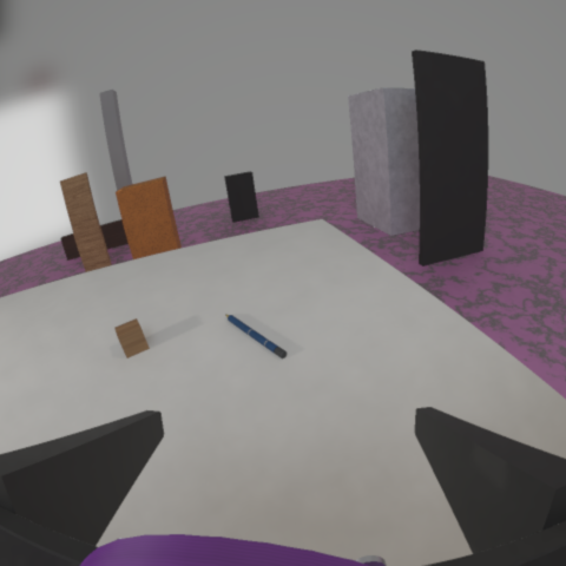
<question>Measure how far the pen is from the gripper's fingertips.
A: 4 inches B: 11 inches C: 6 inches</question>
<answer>B</answer>
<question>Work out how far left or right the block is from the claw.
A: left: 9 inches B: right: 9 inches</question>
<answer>A</answer>
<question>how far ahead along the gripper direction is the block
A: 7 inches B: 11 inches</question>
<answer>B</answer>
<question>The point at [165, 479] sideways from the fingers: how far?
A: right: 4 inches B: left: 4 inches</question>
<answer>B</answer>
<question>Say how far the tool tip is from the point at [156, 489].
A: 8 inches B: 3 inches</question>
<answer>A</answer>
